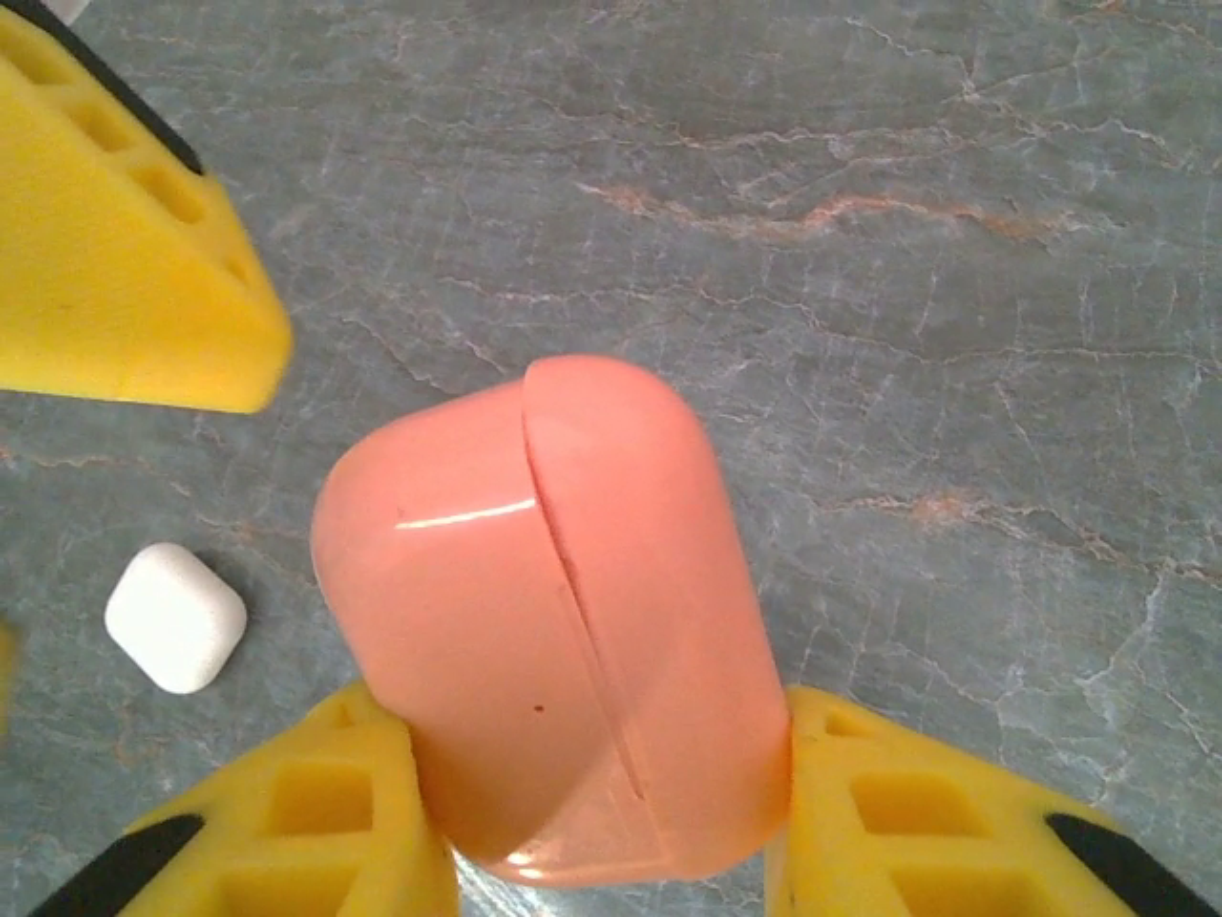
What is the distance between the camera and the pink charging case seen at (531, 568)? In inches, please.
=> 2.7 in.
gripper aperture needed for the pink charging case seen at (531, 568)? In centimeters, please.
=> 3.8 cm.
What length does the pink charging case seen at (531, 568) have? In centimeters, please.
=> 5.5 cm.
